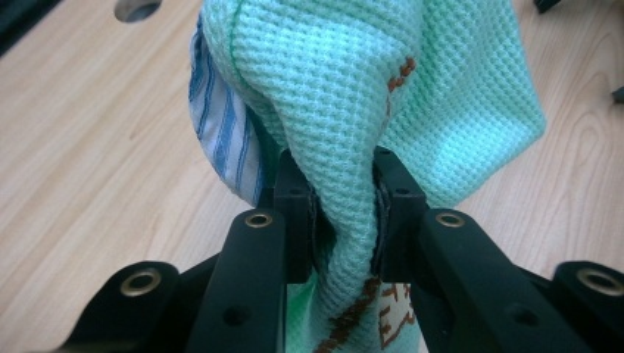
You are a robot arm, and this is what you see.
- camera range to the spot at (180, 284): 0.063 metres.
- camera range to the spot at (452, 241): 0.067 metres.
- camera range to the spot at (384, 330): 0.101 metres.
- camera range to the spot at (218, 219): 0.217 metres.
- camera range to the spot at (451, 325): 0.062 metres.
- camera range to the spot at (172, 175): 0.233 metres.
